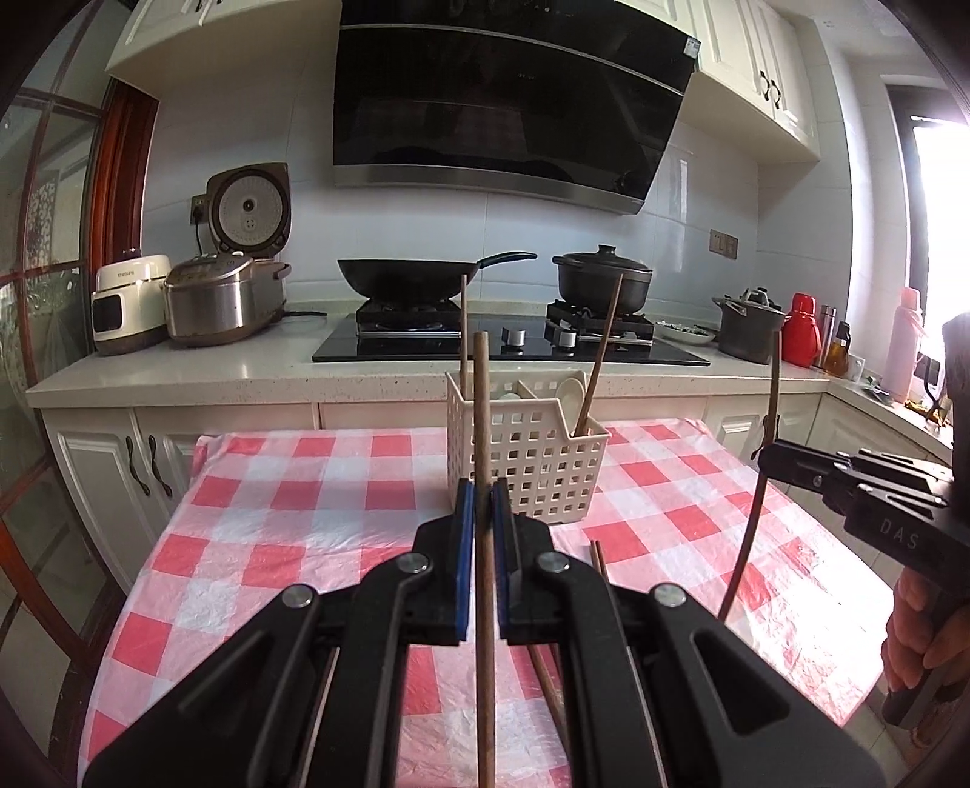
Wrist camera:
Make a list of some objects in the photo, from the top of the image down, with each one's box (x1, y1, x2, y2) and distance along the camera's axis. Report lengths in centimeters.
black cooking pot: [552, 245, 653, 315], 78.5 cm
black wok: [338, 252, 538, 305], 67.6 cm
silver rice cooker: [162, 252, 291, 346], 60.1 cm
black cooking pot: [712, 288, 785, 364], 80.6 cm
black gas stove: [312, 301, 710, 366], 70.4 cm
beige plastic utensil basket: [446, 370, 609, 524], 34.8 cm

